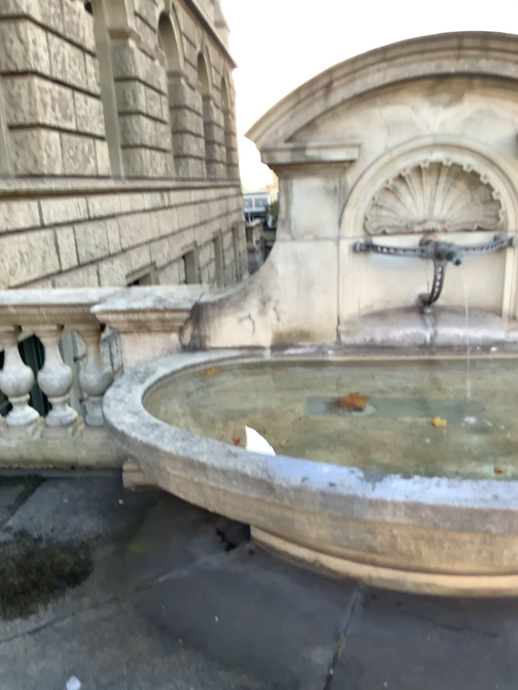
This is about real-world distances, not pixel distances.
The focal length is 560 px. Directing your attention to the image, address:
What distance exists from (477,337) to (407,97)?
1199mm

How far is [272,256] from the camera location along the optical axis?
9.30 ft

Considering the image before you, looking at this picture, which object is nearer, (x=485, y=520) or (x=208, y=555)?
(x=485, y=520)

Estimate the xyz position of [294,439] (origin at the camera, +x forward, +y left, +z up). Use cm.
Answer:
(284, -18, -51)

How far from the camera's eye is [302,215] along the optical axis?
110 inches

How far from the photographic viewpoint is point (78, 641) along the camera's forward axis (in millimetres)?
2105

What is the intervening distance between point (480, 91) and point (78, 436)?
112 inches

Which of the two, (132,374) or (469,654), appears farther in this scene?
(132,374)

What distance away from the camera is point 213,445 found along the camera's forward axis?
1.90 meters

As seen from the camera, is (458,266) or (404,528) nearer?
(404,528)

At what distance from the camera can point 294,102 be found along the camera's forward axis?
8.23 ft

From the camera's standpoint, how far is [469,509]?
1536 mm

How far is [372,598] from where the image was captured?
7.37ft

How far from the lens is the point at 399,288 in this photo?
2938 millimetres

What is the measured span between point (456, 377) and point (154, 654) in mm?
1896

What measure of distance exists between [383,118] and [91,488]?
2478mm

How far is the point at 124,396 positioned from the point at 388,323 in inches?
54.8

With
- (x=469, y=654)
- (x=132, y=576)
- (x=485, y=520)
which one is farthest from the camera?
(x=132, y=576)

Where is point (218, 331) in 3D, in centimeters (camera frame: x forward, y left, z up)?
(300, 21, 3)

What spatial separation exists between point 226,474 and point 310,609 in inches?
31.6

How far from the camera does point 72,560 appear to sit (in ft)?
8.43

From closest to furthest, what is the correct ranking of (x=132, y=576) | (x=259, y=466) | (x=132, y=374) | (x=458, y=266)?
1. (x=259, y=466)
2. (x=132, y=576)
3. (x=132, y=374)
4. (x=458, y=266)

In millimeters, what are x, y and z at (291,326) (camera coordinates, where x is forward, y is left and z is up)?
(2947, -175, 59)
